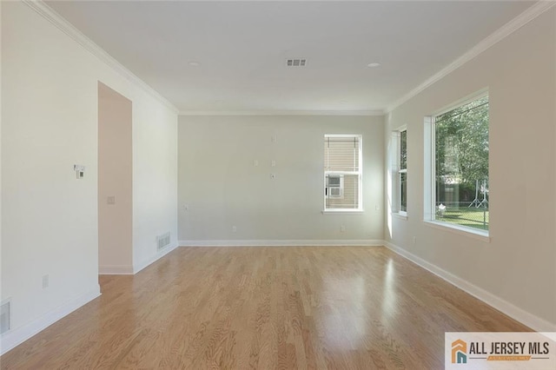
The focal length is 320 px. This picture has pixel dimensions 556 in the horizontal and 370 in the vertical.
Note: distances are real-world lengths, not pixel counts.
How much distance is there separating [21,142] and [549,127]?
426 cm

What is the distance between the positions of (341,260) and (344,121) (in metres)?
2.95

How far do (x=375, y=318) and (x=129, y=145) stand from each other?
384cm

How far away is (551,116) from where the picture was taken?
8.51ft

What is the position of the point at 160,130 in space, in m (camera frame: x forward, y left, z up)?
(5.64, 2.09, 0.96)

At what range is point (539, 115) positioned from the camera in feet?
8.89

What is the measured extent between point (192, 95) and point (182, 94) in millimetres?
170

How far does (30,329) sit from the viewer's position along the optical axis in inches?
103

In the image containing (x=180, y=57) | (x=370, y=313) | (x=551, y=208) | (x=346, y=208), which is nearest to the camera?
(x=551, y=208)

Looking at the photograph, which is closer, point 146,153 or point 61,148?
point 61,148

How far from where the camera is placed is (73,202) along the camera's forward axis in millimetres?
3195

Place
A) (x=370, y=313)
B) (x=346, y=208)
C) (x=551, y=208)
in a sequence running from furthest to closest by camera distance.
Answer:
(x=346, y=208) > (x=370, y=313) > (x=551, y=208)

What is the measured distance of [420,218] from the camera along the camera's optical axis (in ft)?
16.2

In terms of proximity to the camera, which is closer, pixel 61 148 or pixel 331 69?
pixel 61 148

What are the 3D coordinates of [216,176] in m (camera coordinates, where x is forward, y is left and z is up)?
(6.61, 1.27, 0.17)

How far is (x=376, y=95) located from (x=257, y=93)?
2030 mm

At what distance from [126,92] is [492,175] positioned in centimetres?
456

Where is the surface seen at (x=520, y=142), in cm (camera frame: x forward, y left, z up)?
(292, -223, 39)

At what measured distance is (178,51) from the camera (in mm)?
3605

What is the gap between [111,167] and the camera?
4.54m

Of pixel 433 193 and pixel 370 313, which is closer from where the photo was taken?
pixel 370 313

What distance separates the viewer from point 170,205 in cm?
619

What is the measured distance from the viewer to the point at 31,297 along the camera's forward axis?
2631 mm
